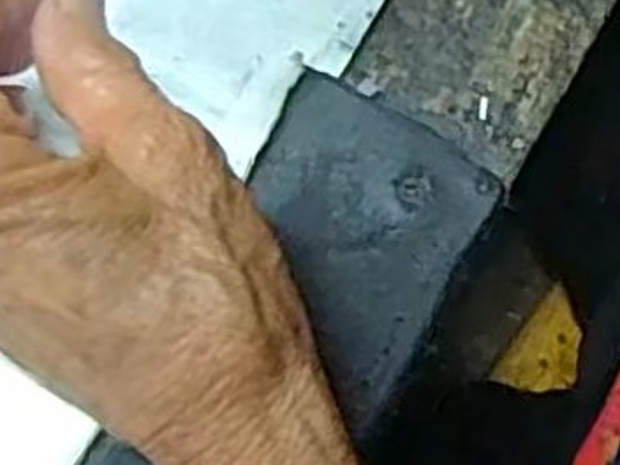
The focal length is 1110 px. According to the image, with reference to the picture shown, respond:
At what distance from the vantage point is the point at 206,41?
0.926 ft

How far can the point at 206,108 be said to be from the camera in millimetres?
278

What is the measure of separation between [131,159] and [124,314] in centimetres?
3.0

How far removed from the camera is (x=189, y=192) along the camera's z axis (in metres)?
0.208

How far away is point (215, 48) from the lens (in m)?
0.282

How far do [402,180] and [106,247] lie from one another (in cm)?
9.2

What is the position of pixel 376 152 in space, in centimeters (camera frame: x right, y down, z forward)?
(1.6, -1.9, 26.9)

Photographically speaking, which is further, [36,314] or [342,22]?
[342,22]

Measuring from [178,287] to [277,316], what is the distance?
2.0 centimetres

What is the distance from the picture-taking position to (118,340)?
19.8 cm

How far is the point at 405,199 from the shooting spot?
0.267 meters

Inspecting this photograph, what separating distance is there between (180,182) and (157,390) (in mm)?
38

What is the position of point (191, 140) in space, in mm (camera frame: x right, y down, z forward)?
(-23, -18, 214)

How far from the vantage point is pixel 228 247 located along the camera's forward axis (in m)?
0.205

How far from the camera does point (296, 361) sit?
20.7 centimetres

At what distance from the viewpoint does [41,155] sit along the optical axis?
19.8cm

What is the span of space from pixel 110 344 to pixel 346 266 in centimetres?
7.8

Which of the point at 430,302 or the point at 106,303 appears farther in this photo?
the point at 430,302

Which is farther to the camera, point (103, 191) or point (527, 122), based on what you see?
point (527, 122)

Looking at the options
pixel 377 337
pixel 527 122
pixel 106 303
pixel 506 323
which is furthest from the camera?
pixel 506 323

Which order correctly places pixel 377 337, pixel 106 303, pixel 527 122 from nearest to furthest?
pixel 106 303 → pixel 377 337 → pixel 527 122

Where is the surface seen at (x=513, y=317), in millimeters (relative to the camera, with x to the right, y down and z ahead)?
(91, 38, 496)

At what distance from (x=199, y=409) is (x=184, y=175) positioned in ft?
0.142
